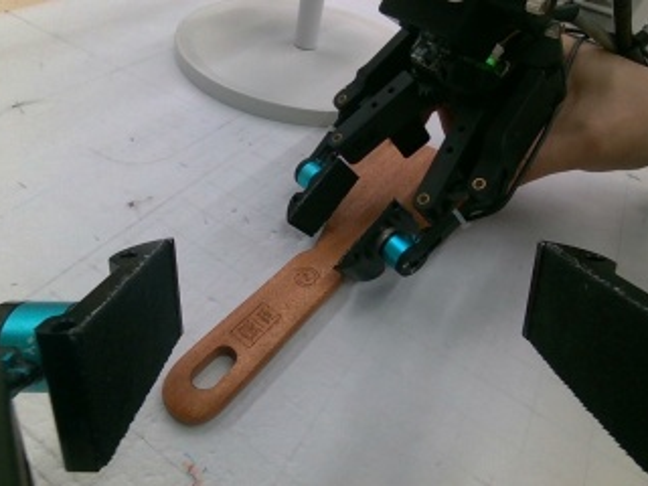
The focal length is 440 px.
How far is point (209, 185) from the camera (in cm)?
24.7
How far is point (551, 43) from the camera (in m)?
0.170
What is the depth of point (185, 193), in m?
0.239
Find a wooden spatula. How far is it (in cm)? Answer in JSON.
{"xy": [254, 331], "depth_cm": 17.9}
